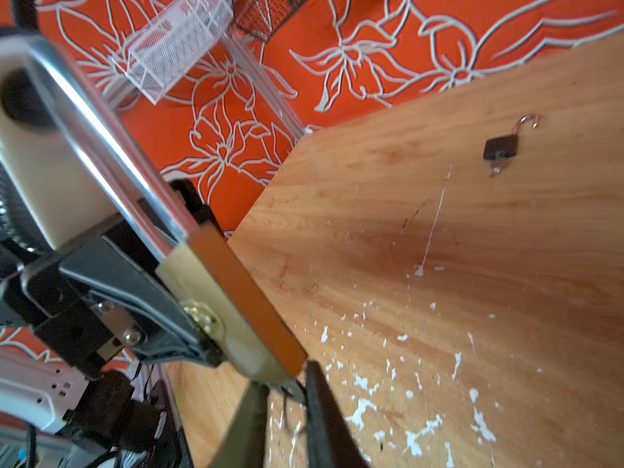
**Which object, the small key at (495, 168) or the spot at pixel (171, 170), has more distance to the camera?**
The spot at pixel (171, 170) is farther.

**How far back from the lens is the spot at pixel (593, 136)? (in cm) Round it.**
About 30 cm.

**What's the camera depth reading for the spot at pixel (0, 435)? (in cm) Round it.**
Its depth is about 46 cm.

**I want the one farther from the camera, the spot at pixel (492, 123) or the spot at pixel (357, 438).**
Probably the spot at pixel (492, 123).

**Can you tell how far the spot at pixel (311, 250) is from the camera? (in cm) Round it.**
Approximately 48 cm.

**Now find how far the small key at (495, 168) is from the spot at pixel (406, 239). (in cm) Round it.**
Roughly 13 cm.

